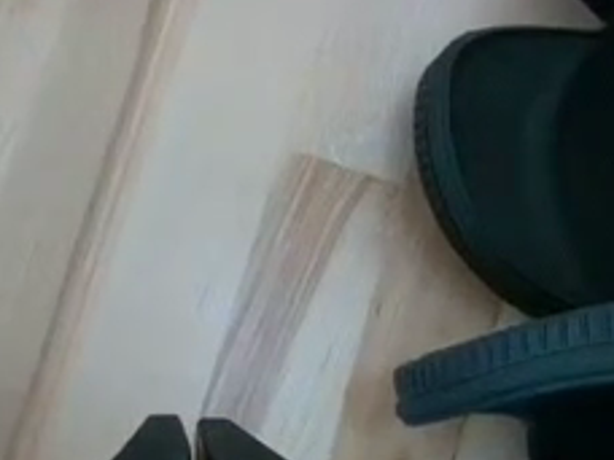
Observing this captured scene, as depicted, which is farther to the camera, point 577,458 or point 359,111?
point 359,111

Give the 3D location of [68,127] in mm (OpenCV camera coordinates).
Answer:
(-82, -35, 294)

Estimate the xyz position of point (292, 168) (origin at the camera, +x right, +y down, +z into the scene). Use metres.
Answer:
(-0.006, -0.021, 0.310)

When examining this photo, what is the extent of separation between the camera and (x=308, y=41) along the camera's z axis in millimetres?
323

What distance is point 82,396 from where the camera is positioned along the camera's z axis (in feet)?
0.900

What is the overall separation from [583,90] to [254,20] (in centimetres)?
11.1

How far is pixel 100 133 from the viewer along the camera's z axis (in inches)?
11.67

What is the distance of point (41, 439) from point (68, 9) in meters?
0.150

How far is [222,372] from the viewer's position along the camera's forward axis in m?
0.287

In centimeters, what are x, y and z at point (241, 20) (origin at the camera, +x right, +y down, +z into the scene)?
(-2.5, -7.4, 31.8)

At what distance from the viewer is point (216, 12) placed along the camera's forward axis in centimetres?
31.7

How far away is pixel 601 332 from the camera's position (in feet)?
0.745

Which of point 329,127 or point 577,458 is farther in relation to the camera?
point 329,127

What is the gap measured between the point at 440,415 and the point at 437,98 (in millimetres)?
104

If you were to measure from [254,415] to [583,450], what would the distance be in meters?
0.098

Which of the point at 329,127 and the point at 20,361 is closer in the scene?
the point at 20,361

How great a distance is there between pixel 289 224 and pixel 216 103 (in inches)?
1.94

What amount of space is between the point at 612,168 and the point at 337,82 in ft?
0.302

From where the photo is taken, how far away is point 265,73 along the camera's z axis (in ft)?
1.036

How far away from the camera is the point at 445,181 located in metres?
0.296

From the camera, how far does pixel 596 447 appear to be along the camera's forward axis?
27.3 cm
